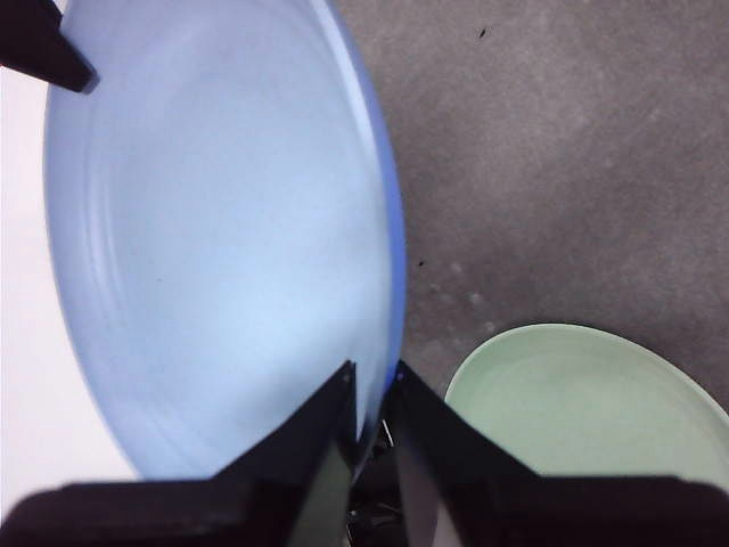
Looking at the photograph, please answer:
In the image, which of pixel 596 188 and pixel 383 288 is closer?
pixel 383 288

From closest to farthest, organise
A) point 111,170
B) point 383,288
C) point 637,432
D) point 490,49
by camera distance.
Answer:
1. point 383,288
2. point 111,170
3. point 637,432
4. point 490,49

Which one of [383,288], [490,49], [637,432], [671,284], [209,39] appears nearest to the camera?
[383,288]

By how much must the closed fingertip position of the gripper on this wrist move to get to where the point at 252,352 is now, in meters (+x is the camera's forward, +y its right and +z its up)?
(0.042, -0.041, 0.000)

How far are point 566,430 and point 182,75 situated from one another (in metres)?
0.292

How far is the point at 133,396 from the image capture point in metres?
0.204

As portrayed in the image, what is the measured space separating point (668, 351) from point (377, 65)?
287mm

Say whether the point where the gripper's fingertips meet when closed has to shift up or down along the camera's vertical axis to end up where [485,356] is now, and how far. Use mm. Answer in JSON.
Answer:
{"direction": "down", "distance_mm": 27}

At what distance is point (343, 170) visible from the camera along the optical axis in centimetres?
14.2

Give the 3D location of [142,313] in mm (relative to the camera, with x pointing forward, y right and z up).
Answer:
(205, -91, -16)

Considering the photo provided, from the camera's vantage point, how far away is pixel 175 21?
0.171 meters

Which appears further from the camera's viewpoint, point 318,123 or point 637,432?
point 637,432

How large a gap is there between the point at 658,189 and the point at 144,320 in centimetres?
25.7

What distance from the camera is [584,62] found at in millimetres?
291

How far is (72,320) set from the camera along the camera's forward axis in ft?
0.707

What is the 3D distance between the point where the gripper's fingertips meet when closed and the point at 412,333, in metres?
0.291

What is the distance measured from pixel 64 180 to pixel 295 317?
0.125 metres

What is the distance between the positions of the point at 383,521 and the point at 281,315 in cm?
34.0

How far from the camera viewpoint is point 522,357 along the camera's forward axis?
1.095 ft

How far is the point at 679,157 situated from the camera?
0.264 metres

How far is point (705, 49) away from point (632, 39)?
37 millimetres

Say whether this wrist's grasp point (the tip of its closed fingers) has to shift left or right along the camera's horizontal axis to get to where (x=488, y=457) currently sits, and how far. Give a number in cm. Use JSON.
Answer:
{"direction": "right", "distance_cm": 1.9}

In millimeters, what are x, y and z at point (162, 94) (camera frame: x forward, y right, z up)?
(180, -73, 63)

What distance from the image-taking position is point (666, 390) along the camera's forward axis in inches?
10.80

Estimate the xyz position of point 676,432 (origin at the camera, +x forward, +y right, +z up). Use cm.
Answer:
(28.0, 16.3, -8.5)

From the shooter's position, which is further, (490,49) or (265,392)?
(490,49)

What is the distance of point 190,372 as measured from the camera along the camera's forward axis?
7.57 inches
